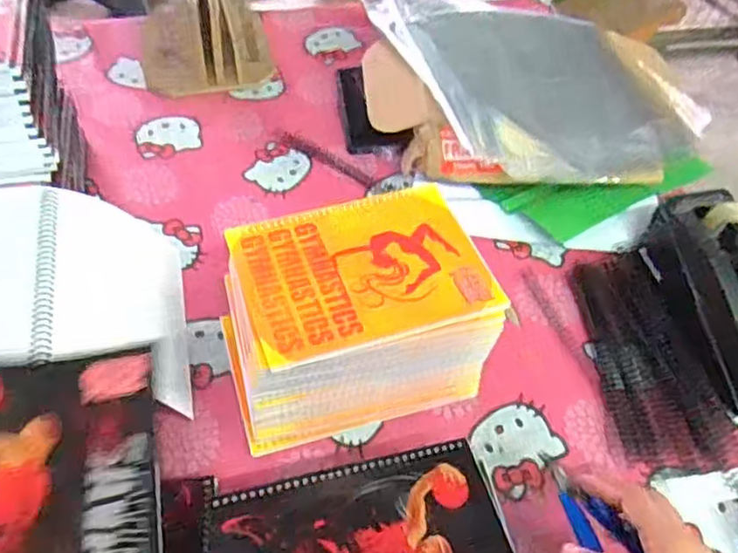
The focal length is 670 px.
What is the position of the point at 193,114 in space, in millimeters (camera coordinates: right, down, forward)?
(-217, -200, 825)

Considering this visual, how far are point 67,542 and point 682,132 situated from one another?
0.690m

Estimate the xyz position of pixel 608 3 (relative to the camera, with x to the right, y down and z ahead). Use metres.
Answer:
(0.525, -0.599, 1.479)

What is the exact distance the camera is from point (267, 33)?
3.131 feet

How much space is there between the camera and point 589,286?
2.264ft

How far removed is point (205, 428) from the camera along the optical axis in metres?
0.574

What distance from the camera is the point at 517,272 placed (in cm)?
70.7

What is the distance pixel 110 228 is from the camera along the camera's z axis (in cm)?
62.0

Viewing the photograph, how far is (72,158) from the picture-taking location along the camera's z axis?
72.1 cm

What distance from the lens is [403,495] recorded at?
1.587ft

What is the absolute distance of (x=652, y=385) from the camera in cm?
61.6

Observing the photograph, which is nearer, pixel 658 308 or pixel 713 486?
pixel 713 486

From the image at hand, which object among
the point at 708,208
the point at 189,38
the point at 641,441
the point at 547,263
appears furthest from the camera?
the point at 189,38

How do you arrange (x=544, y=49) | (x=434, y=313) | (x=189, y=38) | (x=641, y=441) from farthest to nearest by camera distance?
1. (x=189, y=38)
2. (x=544, y=49)
3. (x=641, y=441)
4. (x=434, y=313)

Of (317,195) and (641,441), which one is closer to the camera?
(641,441)

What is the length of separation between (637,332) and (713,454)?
0.127 meters

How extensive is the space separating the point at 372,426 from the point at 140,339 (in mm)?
216

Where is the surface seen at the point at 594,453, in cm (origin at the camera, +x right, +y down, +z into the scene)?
(19.3, 15.2, 57.8)

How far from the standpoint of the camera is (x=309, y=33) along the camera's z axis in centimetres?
96.4

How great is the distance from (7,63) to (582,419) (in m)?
0.564

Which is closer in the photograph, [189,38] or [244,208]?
[244,208]

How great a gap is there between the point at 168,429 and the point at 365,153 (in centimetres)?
39.7

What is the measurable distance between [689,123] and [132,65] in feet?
2.226
